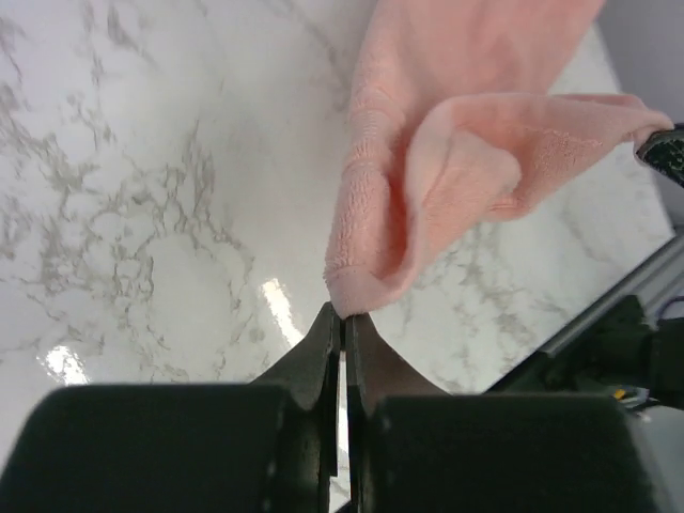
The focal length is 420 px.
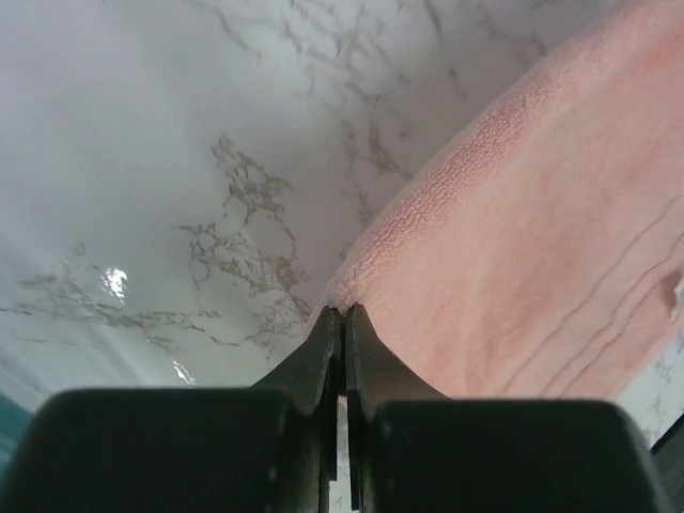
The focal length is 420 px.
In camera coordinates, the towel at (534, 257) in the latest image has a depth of 312 millimeters.
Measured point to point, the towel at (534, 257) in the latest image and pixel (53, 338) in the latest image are 307 millimeters apart.
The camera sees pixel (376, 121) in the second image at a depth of 253 millimeters.
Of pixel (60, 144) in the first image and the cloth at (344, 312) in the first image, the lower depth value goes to the cloth at (344, 312) in the first image.
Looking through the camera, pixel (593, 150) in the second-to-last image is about 185 millimeters away.
